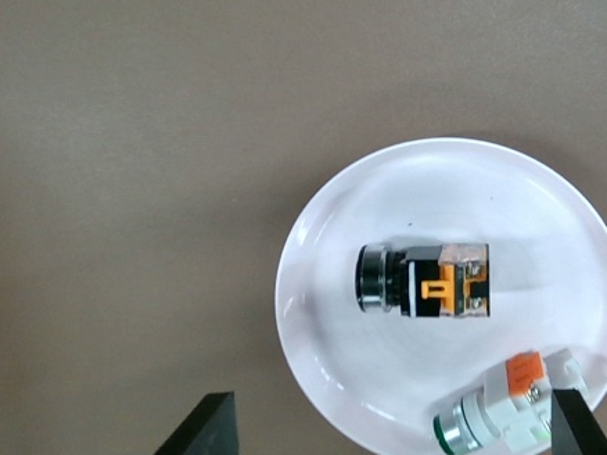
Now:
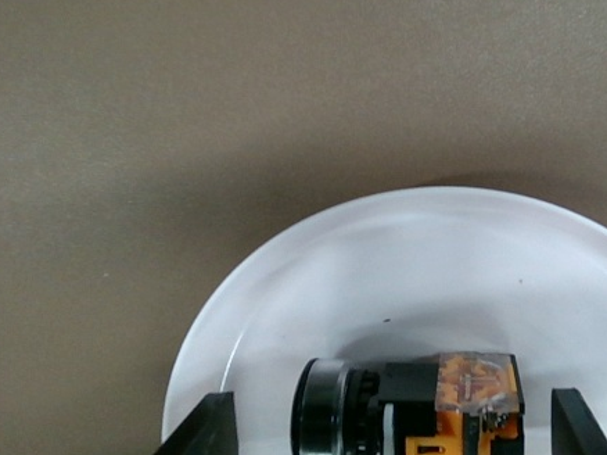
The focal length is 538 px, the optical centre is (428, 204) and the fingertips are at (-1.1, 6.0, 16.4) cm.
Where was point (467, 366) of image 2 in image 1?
[459, 249]
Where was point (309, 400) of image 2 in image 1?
[365, 266]
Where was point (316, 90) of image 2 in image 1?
[365, 82]
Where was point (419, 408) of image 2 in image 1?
[429, 264]
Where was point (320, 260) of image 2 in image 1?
[369, 186]
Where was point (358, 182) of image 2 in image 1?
[391, 138]
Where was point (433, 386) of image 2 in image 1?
[438, 253]
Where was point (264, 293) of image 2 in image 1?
[335, 207]
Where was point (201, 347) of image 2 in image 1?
[299, 238]
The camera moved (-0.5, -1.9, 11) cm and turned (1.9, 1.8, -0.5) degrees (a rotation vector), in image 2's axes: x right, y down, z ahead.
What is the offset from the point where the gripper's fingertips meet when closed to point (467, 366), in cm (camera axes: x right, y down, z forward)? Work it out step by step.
Same point in image 1: (459, 249)
Lens distortion: small
Corrected for the turn = (459, 249) rotated by (-1.9, -1.8, 0.5) degrees = (442, 267)
Shift in y = 267 - 366 = -99 px
Pixels from centre = 267 - 204 = 63 px
Depth = (focal length * move down - pixels from centre * move ahead) / shift = (538 * (-1.9) - 63 * 11) / (-99) = (-1022.2 - 693) / (-99) = -1715.2 / (-99) = 17.3 cm
Right of the camera = (x - centre x) * depth / focal length = (467 - 428) * 17.3 / 538 = 1.3 cm
Down from the camera = (y - centre y) * depth / focal length = (366 - 204) * 17.3 / 538 = 5.2 cm
From the fingertips = (right, down, depth) - fingertips = (1.3, 5.2, 17.3) - (-1.1, 6.0, 16.4) = (2.4, -0.8, 0.9) cm
Between the fingers? maybe
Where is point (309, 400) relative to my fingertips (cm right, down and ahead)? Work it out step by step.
Same point in image 1: (365, 266)
Lens distortion: small
Corrected for the turn = (365, 266) rotated by (-1.9, -1.8, 0.5) degrees = (347, 284)
Shift in y = 284 - 400 = -116 px
Pixels from centre = 284 - 204 = 80 px
Depth = (focal length * move down - pixels from centre * move ahead) / shift = (538 * (-1.9) - 80 * 11) / (-116) = (-1022.2 - 880) / (-116) = -1902.2 / (-116) = 16.4 cm
Right of the camera = (x - centre x) * depth / focal length = (309 - 428) * 16.4 / 538 = -3.6 cm
Down from the camera = (y - centre y) * depth / focal length = (400 - 204) * 16.4 / 538 = 6.0 cm
From the fingertips = (right, down, depth) - fingertips = (-3.6, 6.0, 16.4) - (-1.1, 6.0, 16.4) = (-2.5, 0.0, 0.0) cm
Between the fingers? maybe
